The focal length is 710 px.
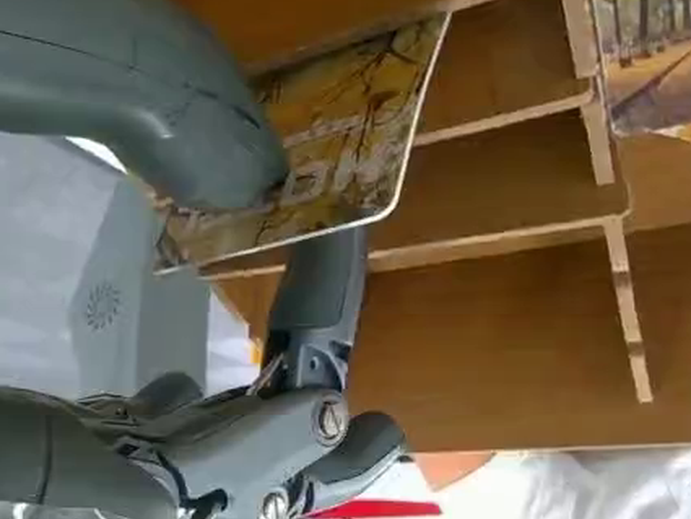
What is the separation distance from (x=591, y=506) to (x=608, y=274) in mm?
535

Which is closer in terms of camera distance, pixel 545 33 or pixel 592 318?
pixel 545 33

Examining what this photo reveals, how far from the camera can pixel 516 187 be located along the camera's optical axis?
18.1 centimetres

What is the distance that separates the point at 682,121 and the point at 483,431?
0.111m

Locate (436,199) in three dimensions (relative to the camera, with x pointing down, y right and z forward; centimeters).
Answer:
(-1.6, 2.3, 19.1)

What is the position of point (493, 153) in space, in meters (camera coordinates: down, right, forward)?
(-0.027, 0.037, 0.188)

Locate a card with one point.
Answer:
(332, 153)

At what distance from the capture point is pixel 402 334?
265 mm

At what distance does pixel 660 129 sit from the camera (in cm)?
21.2

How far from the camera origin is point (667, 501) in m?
0.723

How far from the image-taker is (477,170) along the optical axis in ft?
0.617

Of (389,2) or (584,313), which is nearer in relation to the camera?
(389,2)

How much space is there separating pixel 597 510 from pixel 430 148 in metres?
0.612

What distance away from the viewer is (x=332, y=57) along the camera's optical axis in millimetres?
156

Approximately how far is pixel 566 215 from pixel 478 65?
4.1 cm

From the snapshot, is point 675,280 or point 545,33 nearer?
point 545,33

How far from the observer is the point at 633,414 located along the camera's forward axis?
22.2 centimetres

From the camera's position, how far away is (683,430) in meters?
0.215
